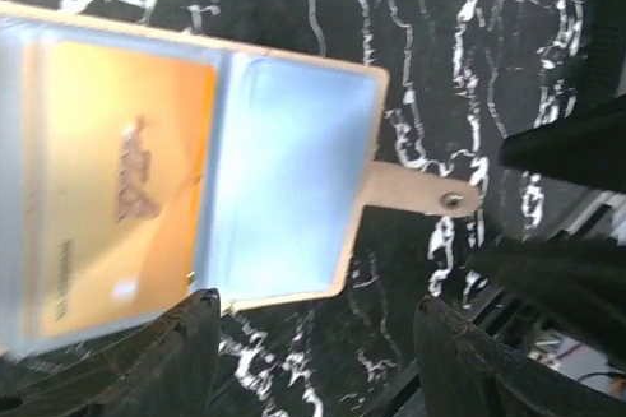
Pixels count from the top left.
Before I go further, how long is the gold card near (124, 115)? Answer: ~85 mm.
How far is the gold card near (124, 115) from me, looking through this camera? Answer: ~162 mm.
